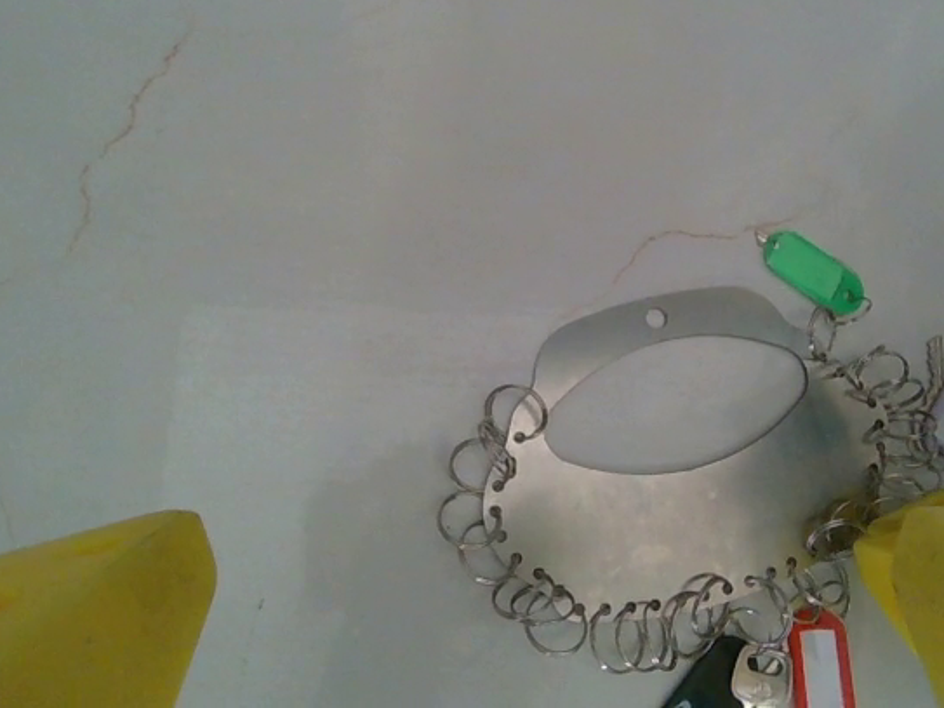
### Reading the photo row by row from the bottom, which of the red-tagged key at pixel (819, 665) or the green-tagged key at pixel (812, 270) would you reach first?
The red-tagged key

### To drag a selection box from the center of the black-headed key at pixel (715, 682) to the center of the green-tagged key at pixel (812, 270) in top-origin pixel coordinates, would the y displacement be positive or negative?
Negative

### If the two vertical halves of the frame changed places, would the black-headed key at pixel (715, 682) be found to the right of the centre line?
No

### Should someone who says the black-headed key at pixel (715, 682) appears right of the gripper in the wrist camera view be corrected?
No

